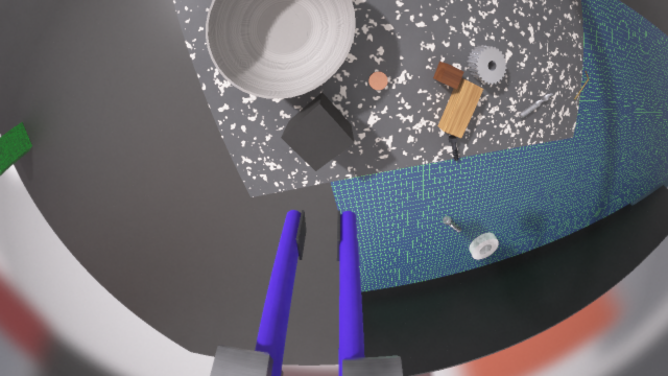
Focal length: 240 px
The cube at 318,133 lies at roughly 259 mm from the camera.
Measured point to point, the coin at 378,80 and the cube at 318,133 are 104 mm apart.
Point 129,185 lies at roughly 1288 mm from the camera.
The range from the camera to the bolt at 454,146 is 318 mm.
